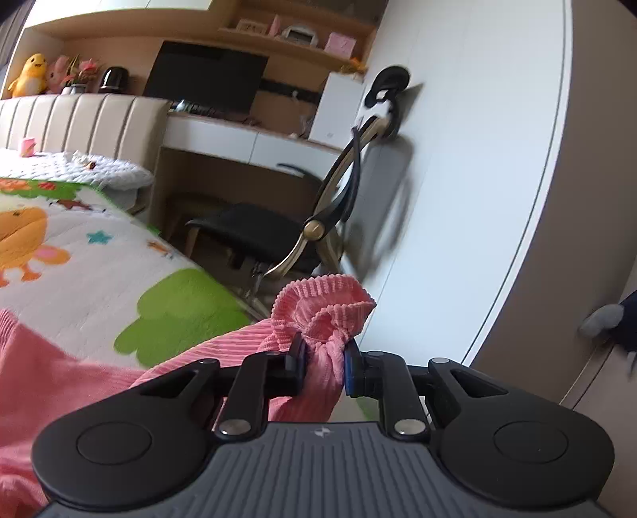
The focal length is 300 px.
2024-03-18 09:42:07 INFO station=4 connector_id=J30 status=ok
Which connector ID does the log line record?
J30

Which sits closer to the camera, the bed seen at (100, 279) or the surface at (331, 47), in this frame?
Pretty sure it's the bed seen at (100, 279).

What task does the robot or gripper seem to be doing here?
Picking up or handling a pink garment

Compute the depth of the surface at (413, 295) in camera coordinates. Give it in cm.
Maybe 68.3 centimetres.

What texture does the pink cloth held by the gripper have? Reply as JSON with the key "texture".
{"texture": "ribbed"}

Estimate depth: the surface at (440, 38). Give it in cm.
I'd say 69.4 centimetres.

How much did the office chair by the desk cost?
Can't tell from the photo

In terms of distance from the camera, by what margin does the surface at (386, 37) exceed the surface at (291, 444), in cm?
Around 118.3 centimetres, I think.

